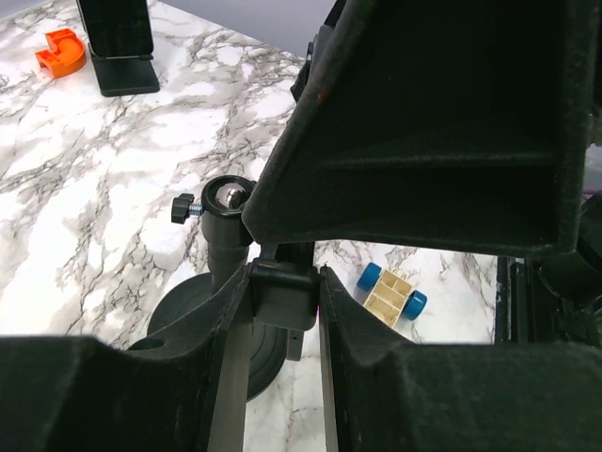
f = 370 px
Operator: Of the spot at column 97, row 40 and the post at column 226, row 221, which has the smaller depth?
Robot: the post at column 226, row 221
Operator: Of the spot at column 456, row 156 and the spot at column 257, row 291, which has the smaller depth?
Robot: the spot at column 456, row 156
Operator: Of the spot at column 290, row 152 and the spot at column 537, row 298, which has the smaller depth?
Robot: the spot at column 290, row 152
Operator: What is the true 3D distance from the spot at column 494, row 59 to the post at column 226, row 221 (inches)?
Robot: 4.7 inches
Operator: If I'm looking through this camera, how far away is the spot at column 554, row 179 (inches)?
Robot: 2.5 inches
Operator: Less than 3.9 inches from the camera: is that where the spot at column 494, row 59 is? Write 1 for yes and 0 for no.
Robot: 1
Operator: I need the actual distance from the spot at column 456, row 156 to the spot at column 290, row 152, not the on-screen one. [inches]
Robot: 1.4 inches
